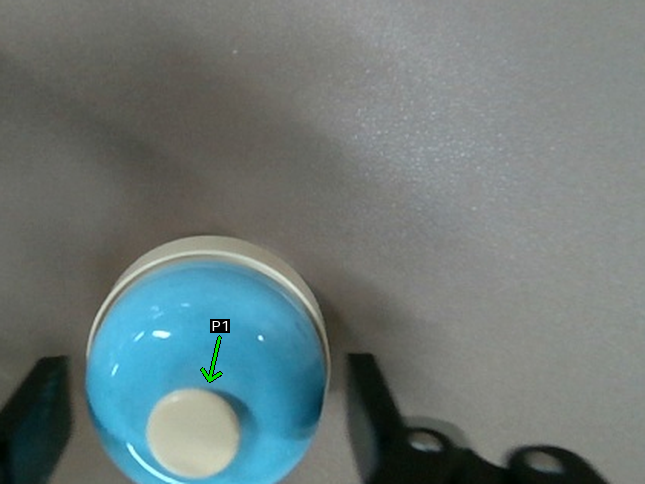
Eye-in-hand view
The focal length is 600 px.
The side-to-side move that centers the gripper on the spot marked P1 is 0.3 centimetres right.
